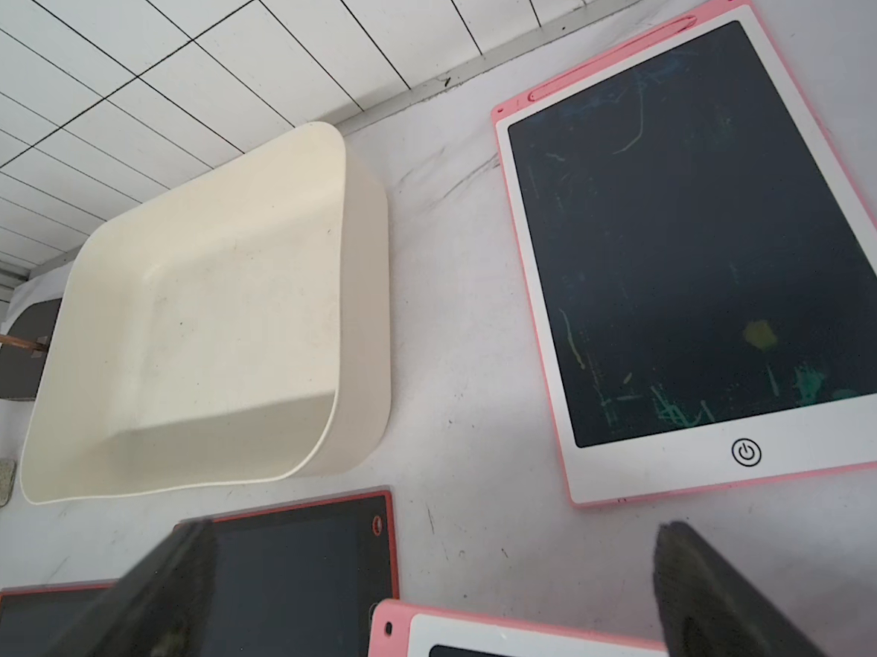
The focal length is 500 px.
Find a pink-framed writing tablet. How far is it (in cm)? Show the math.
Position in the image: (743, 349)
Opposite edges: (688, 12), (784, 476)
Apparent span = √((784 − 688)² + (476 − 12)²) = 474 px
Physical span ≈ 28.2 cm
Distance from the camera = focal length × physical span / apparent span = 500 × 28.2 / 474 = 29.7 cm
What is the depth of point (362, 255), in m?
0.360
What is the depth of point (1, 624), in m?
0.503
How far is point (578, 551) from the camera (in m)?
0.279
